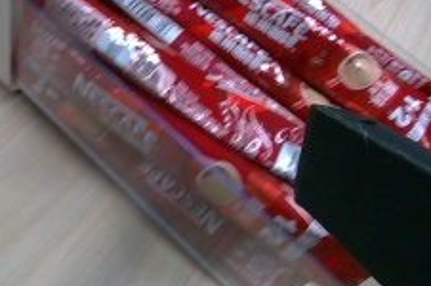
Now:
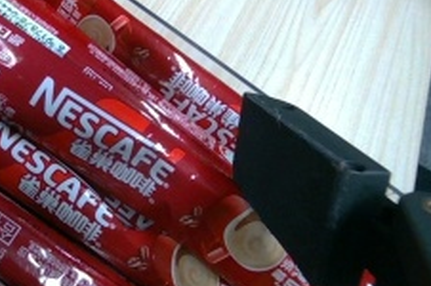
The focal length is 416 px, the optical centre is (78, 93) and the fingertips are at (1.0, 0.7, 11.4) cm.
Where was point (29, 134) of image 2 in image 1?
[216, 9]
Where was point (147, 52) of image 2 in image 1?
out of view
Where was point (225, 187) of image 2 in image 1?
[341, 41]
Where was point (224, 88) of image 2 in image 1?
[329, 4]
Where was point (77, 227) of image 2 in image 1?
[244, 61]
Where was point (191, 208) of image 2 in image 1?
[319, 52]
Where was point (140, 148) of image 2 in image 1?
[290, 16]
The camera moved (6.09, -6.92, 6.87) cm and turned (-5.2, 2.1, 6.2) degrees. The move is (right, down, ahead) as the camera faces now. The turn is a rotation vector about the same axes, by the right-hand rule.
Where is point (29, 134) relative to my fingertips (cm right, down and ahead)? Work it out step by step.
In image 1: (216, 9)
Lens distortion: small
Without the rotation = (216, 9) rotated by (5.2, -2.1, -6.2) degrees = (190, -44)
Parallax in y = -44 - 134 = -178 px
Pixels from centre = -44 - 93 = -137 px
Depth = (focal length * move down - pixels from centre * move ahead) / parallax = (416 * (-6.92) - (-137) * 6.87) / (-178) = (-2878.72 - (-941.19)) / (-178) = -1937.53 / (-178) = 10.9 cm
Right of the camera = (x - centre x) * depth / focal length = (29 - 78) * 10.9 / 416 = -1.3 cm
Down from the camera = (y - centre y) * depth / focal length = (134 - 93) * 10.9 / 416 = 1.1 cm
From the fingertips = (right, down, depth) - fingertips = (-1.3, 1.1, 10.9) - (1.0, 0.7, 11.4) = (-2.3, 0.4, -0.5) cm
Is that point where the fingertips would close? maybe
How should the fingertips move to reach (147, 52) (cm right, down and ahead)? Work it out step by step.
In image 1: out of view, so can't triangulate
Depth ~ 12.4 cm
Right of the camera = (x - centre x) * depth / focal length = (147 - 78) * 12.4 / 416 = 2.1 cm
Down from the camera = (y - centre y) * depth / focal length = (52 - 93) * 12.4 / 416 = -1.2 cm
From the fingertips = (right, down, depth) - fingertips = (2.1, -1.2, 12.4) - (1.0, 0.7, 11.4) = (1.1, -1.9, 1.0) cm
Is that point where the fingertips would close? no
